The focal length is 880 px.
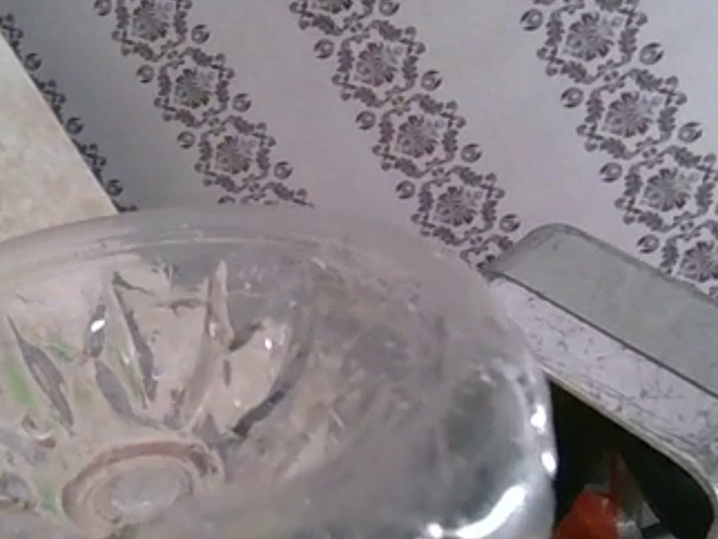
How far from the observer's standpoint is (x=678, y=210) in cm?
64.0

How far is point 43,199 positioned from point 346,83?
0.235m

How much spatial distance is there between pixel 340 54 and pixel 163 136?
0.157 m

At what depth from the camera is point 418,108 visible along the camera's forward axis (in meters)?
0.656

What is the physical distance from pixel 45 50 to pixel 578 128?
1.360 feet

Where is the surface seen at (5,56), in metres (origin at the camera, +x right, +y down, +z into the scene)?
(-0.249, -0.150, 0.612)

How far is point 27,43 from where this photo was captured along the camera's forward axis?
699 millimetres

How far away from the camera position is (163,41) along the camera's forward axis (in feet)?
2.224

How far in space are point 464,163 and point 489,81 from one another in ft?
0.197

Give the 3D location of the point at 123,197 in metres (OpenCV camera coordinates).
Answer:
(-0.196, -0.060, 0.724)

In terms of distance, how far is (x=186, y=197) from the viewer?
71.3 cm

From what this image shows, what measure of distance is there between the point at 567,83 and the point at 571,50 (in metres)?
0.022

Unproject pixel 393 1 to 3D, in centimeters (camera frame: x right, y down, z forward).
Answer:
(2.3, -18.7, 63.7)

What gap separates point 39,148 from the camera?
1.957ft

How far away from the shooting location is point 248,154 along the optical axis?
27.26 inches

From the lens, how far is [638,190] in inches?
25.25

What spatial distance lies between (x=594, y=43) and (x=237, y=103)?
0.259 meters

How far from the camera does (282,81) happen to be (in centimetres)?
67.0
